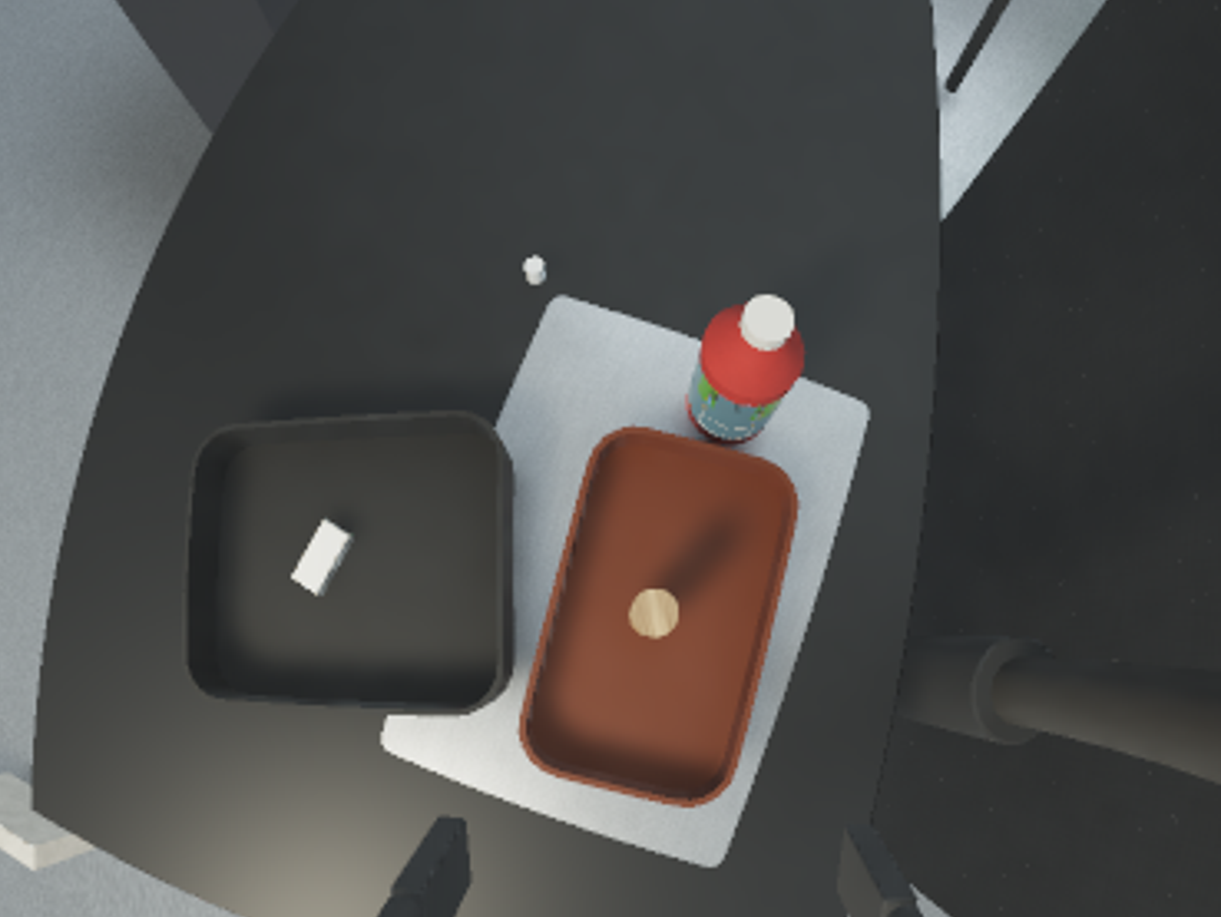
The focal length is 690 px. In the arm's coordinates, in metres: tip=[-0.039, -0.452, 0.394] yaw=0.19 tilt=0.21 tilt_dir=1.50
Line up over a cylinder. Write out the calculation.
Cylinder: pixel (653, 614)
Going straight down, the gripper lands at: (629, 698)
Gap right in the picture ≈ 0.013 m
Gap up in the picture ≈ 0.060 m
Picture right, in the arm's axes = (cos(yaw), sin(yaw)) = (cos(0.19), sin(0.19)) = (0.982, 0.189)
Picture up, in the arm's axes = (-sin(yaw), cos(yaw)) = (-0.189, 0.982)
Move = gap right × picture right + gap up × picture up = 0.013 × (0.982, 0.189) + 0.060 × (-0.189, 0.982) = (0.001, 0.061) m
New position = tip + move = (-0.039, -0.452) + (0.001, 0.061) = (-0.038, -0.391) m
Distance to move = √(0.001² + 0.061²) = 0.061 m
Lined up to begin with (within 0.02 m)? 0.061 ≥ 0.02, so no
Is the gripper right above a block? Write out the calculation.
Block: pixel (322, 557)
Going straight down, the gripper lands at: (629, 698)
Gap right in the picture ≈ -0.236 m
Gap up in the picture ≈ 0.094 m
Picture right, in the arm's axes = (cos(yaw), sin(yaw)) = (cos(0.19), sin(0.19)) = (0.982, 0.189)
Picture up, in the arm's axes = (-sin(yaw), cos(yaw)) = (-0.189, 0.982)
Move = gap right × picture right + gap up × picture up = -0.236 × (0.982, 0.189) + 0.094 × (-0.189, 0.982) = (-0.250, 0.048) m
New position = tip + move = (-0.039, -0.452) + (-0.250, 0.048) = (-0.289, -0.404) m
Distance to move = √((-0.250)² + 0.048²) = 0.255 m
Lined up (within 0.02 m)? 0.255 ≥ 0.02, so no
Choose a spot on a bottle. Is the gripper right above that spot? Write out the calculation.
Bottle: pixel (746, 369)
Going straight down, the gripper lands at: (629, 698)
Gap right in the picture ≈ 0.064 m
Gap up in the picture ≈ 0.206 m
Picture right, in the arm's axes = (cos(yaw), sin(yaw)) = (cos(0.19), sin(0.19)) = (0.982, 0.189)
Picture up, in the arm's axes = (-sin(yaw), cos(yaw)) = (-0.189, 0.982)
Move = gap right × picture right + gap up × picture up = 0.064 × (0.982, 0.189) + 0.206 × (-0.189, 0.982) = (0.024, 0.214) m
New position = tip + move = (-0.039, -0.452) + (0.024, 0.214) = (-0.015, -0.238) m
Distance to move = √(0.024² + 0.214²) = 0.215 m
Lined up (within 0.02 m)? 0.215 ≥ 0.02, so no
